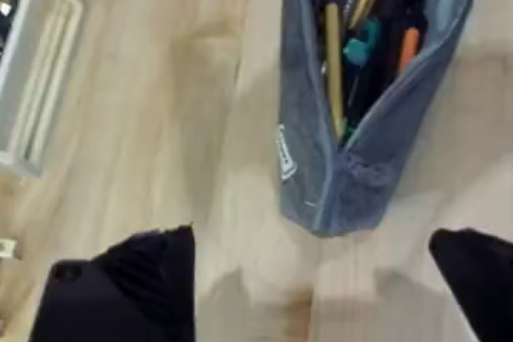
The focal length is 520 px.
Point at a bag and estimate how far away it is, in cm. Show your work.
Pixel: (340, 176)
Opposite edges: (281, 83), (436, 89)
Size in the image = sqrt((436 - 281)^2 + (89 - 83)^2) = 155 px
True size ≈ 10.2 cm
Depth = focal length * true size / size in the image = 520 * 10.2 / 155 = 34.2 cm
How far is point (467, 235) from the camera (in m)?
0.186
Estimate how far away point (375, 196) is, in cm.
36.5
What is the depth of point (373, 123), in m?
0.330
